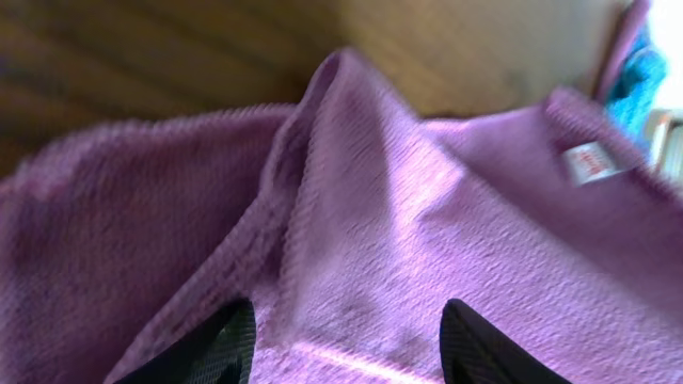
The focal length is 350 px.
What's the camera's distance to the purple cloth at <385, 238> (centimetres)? The depth is 12.7 centimeters.
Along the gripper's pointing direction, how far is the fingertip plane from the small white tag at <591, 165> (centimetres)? The small white tag at <591, 165> is 9.8 centimeters ahead.
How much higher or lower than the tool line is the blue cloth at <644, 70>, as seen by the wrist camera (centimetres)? Go 2.9 centimeters up.
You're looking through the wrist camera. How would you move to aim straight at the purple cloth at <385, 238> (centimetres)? Go 1.6 centimeters right and 0.2 centimeters up.
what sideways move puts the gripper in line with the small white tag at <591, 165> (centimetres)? Best guess: 13.1 centimeters right.
